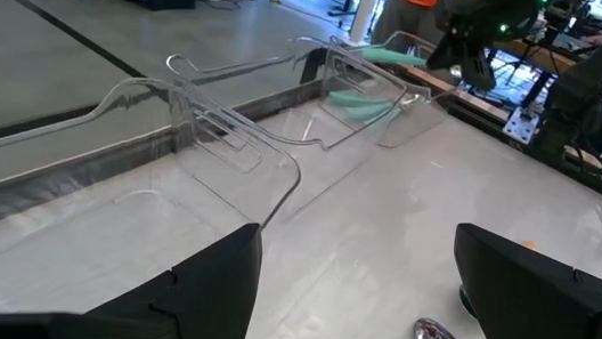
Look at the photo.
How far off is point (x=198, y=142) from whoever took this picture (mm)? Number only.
428
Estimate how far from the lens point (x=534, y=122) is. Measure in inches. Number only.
28.8
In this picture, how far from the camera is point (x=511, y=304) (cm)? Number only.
7.6
